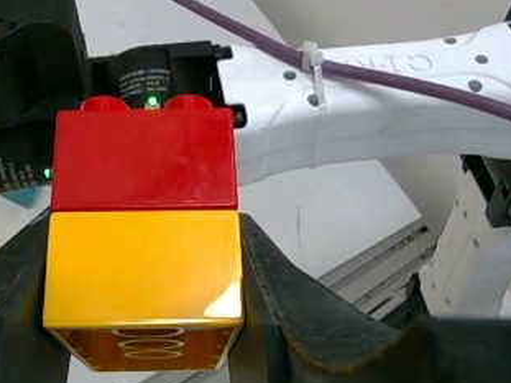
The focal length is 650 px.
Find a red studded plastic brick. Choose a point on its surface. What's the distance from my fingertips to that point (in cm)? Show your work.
Where the fingertips would meet: pixel (151, 221), depth ≈ 14.9 cm
Red studded plastic brick: pixel (120, 158), depth ≈ 11.3 cm
Forward = object depth - fingertip depth = 11.3 - 14.9 = -3.6 cm
Right of the fingertips ≈ -0.4 cm
Down from the fingertips ≈ -1.5 cm
Straight-line distance = √(forward² + right² + down²) = √((-3.6)² + (-0.4)² + (-1.5)²) = 3.9 cm
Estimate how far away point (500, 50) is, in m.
0.342
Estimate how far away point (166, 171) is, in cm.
11.1
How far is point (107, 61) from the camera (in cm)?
34.6
